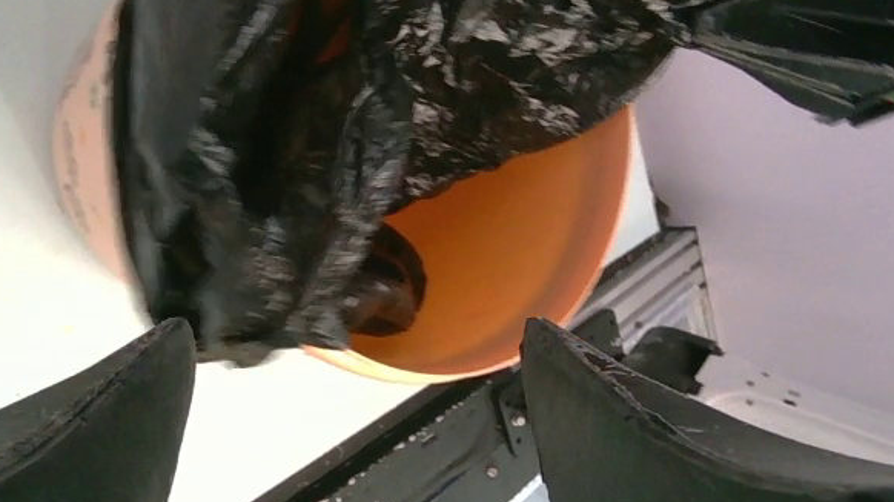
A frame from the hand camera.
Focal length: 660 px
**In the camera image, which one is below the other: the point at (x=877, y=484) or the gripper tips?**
the point at (x=877, y=484)

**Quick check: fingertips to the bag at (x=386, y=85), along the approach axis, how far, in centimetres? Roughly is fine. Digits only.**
12

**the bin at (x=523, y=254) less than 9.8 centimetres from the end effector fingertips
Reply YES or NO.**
NO

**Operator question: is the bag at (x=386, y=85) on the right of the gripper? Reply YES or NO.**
YES

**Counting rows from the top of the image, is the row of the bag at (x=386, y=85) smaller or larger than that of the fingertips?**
smaller

